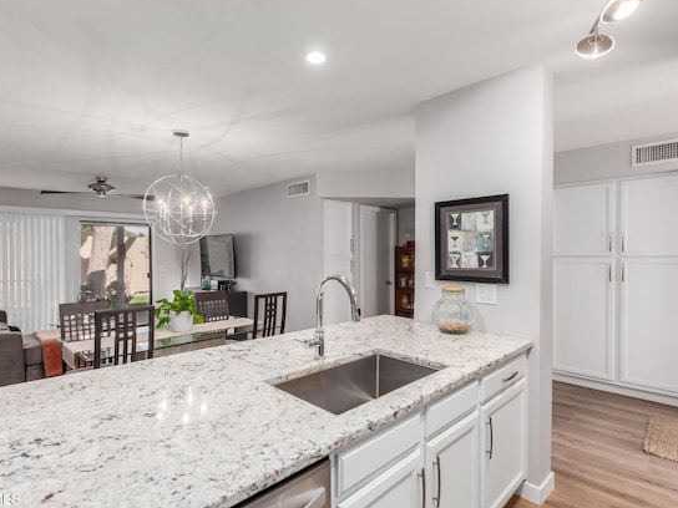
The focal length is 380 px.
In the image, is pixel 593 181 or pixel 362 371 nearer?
pixel 362 371

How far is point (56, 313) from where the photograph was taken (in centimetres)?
624

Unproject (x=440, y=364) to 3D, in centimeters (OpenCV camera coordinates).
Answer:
(45, 49, 170)

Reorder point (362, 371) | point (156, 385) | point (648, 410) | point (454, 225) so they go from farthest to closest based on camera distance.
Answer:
point (648, 410) > point (454, 225) > point (362, 371) > point (156, 385)

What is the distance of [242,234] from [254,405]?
17.9ft

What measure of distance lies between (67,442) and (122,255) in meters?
6.88

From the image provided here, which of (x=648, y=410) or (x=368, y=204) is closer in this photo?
(x=648, y=410)

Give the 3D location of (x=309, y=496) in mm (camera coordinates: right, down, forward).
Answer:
(-75, 617, 963)

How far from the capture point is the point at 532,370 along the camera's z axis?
2156mm

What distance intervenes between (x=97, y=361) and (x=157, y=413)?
184cm

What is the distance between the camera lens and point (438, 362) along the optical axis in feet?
5.61

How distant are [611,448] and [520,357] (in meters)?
1.44

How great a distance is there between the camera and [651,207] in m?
3.59

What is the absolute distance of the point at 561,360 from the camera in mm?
4111

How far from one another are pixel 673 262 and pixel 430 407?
11.3 feet

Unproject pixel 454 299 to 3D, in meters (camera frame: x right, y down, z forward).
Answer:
(0.69, 0.27, 2.29)

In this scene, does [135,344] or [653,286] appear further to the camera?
[653,286]

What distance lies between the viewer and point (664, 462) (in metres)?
2.58

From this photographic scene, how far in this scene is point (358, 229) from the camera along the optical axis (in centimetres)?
575

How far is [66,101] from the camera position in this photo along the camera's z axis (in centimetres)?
261

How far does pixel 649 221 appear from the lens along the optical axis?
11.8ft

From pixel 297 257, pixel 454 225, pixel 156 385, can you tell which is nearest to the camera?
pixel 156 385

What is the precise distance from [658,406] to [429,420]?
11.3 feet
